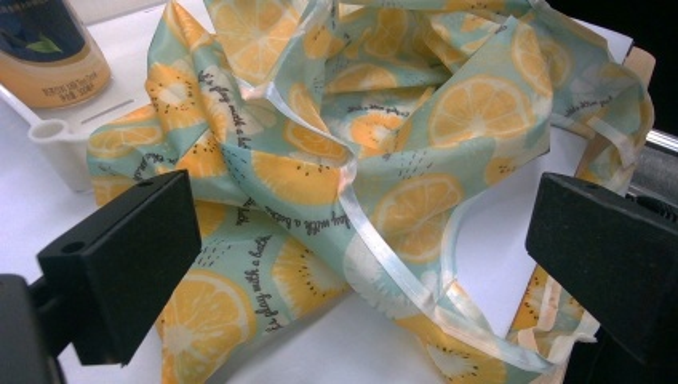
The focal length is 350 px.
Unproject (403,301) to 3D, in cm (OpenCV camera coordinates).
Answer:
(2.4, 4.0, 12.7)

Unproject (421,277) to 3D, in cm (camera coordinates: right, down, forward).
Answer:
(3.9, 4.1, 16.7)

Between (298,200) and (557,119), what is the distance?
0.747ft

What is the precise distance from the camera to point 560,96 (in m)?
0.26

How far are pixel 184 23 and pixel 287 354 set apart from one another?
0.552ft

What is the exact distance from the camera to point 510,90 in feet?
0.57

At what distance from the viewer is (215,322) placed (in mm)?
129

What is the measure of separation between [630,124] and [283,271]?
0.24 m

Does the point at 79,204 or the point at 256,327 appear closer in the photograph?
the point at 256,327

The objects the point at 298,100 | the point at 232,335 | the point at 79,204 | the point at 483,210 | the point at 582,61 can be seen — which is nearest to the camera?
the point at 232,335

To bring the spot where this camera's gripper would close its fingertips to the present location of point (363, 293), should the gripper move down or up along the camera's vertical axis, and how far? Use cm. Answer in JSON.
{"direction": "down", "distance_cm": 3.8}

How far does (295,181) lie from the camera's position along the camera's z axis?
5.65 inches

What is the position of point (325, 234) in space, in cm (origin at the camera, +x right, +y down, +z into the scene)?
(-0.6, 1.7, 13.8)

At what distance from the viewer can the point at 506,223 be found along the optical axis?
0.679 ft

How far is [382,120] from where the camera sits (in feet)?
0.82

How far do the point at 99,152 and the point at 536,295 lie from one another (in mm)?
226

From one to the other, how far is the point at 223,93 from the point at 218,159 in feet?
0.10

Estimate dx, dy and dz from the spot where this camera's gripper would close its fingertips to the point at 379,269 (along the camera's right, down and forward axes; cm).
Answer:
(0.5, 2.7, 1.9)

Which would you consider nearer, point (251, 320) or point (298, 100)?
point (251, 320)

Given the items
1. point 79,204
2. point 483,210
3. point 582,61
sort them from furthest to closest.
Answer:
1. point 582,61
2. point 483,210
3. point 79,204

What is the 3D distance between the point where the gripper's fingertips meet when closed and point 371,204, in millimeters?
44

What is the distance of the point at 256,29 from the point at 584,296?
16.9cm

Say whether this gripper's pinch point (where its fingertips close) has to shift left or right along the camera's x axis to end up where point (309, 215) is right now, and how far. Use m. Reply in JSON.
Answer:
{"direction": "left", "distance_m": 0.022}

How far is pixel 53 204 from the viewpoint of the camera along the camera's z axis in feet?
0.60

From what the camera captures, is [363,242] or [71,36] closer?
[363,242]

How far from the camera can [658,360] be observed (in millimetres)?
63

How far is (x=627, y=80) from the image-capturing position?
0.780ft
